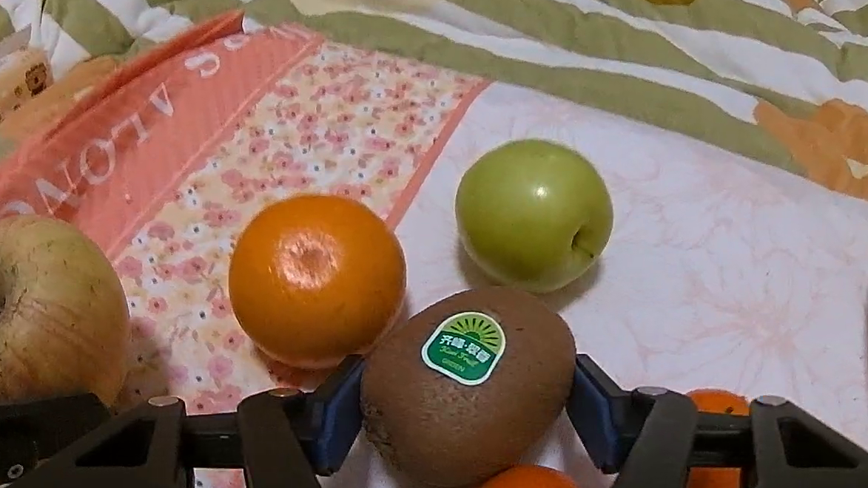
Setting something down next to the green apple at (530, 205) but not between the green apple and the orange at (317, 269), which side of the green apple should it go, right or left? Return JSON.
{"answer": "right"}
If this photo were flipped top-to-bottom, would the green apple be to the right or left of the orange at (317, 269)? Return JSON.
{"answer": "right"}
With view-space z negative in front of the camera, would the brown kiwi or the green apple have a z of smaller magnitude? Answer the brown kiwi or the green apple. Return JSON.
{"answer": "the brown kiwi"}
